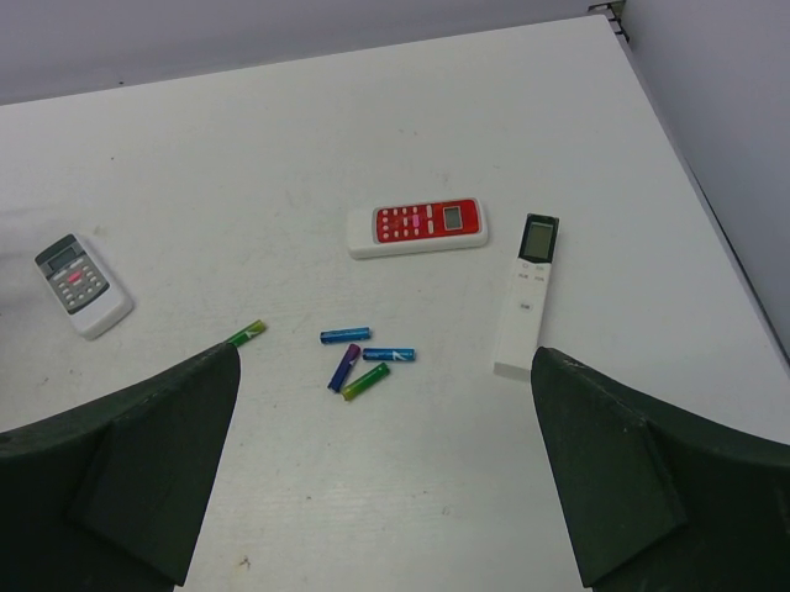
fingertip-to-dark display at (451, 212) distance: 332 mm
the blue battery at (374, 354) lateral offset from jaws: 12 mm to the left
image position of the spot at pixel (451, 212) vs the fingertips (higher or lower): higher
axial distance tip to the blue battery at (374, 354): 143 mm
